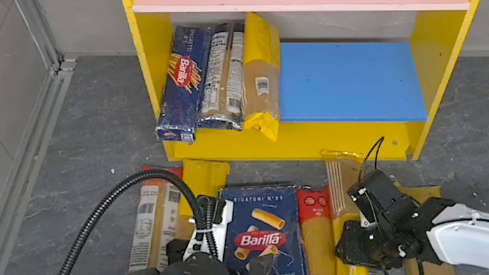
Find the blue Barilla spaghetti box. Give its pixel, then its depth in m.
(181, 99), 0.914 m
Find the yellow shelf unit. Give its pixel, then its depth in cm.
(392, 8), 73.8 cm
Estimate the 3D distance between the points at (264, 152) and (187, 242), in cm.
38.1
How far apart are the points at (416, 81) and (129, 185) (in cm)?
65.5
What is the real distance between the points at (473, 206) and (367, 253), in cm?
29.7
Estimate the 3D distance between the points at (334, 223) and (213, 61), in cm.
38.0
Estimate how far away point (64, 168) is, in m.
1.04
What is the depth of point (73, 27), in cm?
120.2
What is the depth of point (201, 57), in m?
0.99
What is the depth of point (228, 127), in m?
0.90
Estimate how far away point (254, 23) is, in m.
1.04
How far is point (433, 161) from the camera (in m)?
1.04
